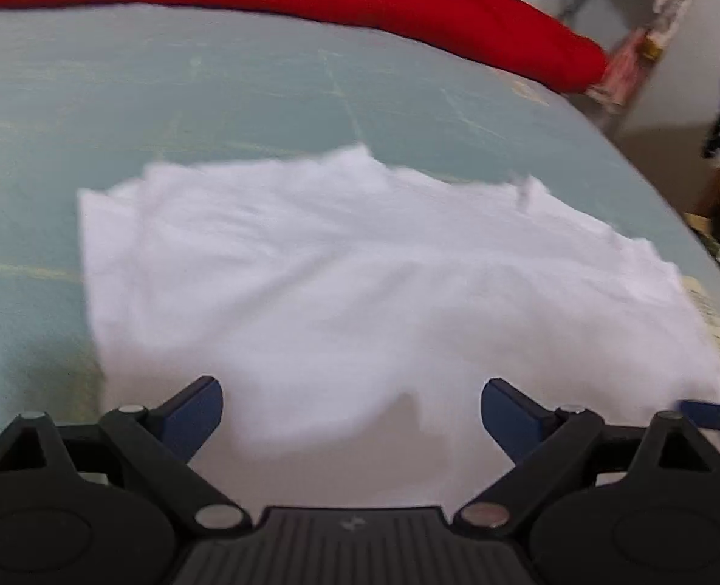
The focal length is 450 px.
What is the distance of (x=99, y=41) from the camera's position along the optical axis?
38.8 cm

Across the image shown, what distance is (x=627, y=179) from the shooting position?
57.7cm

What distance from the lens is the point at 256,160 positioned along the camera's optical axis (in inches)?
12.05

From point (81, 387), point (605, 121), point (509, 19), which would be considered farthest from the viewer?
point (605, 121)

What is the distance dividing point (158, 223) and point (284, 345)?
0.104 meters

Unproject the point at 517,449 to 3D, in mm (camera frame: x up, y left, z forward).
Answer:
(-42, -42, 109)

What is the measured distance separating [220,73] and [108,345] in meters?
0.327

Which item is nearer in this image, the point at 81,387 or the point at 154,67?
the point at 81,387

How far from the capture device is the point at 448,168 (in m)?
0.386

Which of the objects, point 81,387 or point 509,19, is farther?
point 509,19

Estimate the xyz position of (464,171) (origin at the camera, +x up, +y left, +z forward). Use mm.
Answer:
(110, -96, 393)

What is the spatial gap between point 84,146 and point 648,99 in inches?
70.71

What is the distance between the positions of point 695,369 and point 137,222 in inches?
16.67

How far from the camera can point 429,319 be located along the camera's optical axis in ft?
0.794

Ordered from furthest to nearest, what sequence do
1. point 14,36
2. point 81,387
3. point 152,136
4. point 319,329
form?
1. point 14,36
2. point 152,136
3. point 319,329
4. point 81,387

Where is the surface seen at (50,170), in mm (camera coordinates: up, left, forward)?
(77, 203, 236)

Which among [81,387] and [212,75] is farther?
[212,75]

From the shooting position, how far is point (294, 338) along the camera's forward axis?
0.210 meters

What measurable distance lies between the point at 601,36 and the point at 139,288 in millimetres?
2023

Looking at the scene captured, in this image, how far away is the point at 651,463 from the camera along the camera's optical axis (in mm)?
66

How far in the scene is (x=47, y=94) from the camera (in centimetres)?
29.3

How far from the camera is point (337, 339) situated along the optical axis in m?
0.216

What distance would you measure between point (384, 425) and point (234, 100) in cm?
30.9
